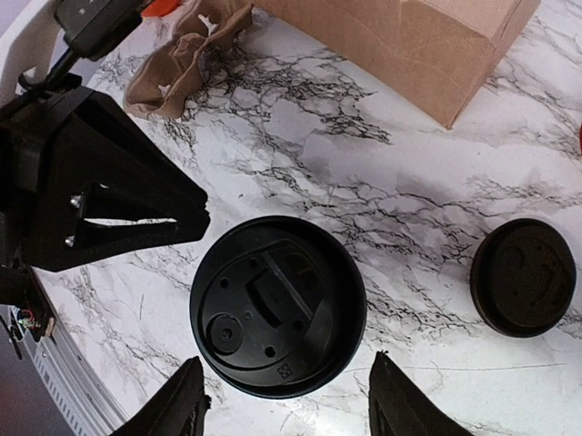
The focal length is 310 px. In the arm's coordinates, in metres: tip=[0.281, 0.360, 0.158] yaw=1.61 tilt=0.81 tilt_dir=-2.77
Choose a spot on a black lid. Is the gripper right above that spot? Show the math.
Black lid: pixel (277, 304)
Where the gripper would land: (310, 360)
Error right in the picture ≈ -0.013 m
Error up in the picture ≈ 0.025 m
Picture right, in the arm's axes = (cos(yaw), sin(yaw)) = (cos(1.61), sin(1.61)) = (-0.039, 0.999)
Picture up, in the arm's axes = (-sin(yaw), cos(yaw)) = (-0.999, -0.039)
Move = error right × picture right + error up × picture up = -0.013 × (-0.039, 0.999) + 0.025 × (-0.999, -0.039) = (-0.024, -0.014) m
New position = tip + move = (0.281, 0.360) + (-0.024, -0.014) = (0.257, 0.346) m
Distance to move = √((-0.024)² + (-0.014)²) = 0.028 m
Lined up (within 0.02 m)? 0.028 ≥ 0.02, so no
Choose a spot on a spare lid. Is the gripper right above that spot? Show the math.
Spare lid: pixel (525, 277)
Where the gripper would land: (310, 360)
Error right in the picture ≈ 0.134 m
Error up in the picture ≈ 0.029 m
Picture right, in the arm's axes = (cos(yaw), sin(yaw)) = (cos(1.61), sin(1.61)) = (-0.039, 0.999)
Picture up, in the arm's axes = (-sin(yaw), cos(yaw)) = (-0.999, -0.039)
Move = error right × picture right + error up × picture up = 0.134 × (-0.039, 0.999) + 0.029 × (-0.999, -0.039) = (-0.034, 0.133) m
New position = tip + move = (0.281, 0.360) + (-0.034, 0.133) = (0.247, 0.493) m
Distance to move = √((-0.034)² + 0.133²) = 0.137 m
Lined up (within 0.02 m)? 0.137 ≥ 0.02, so no
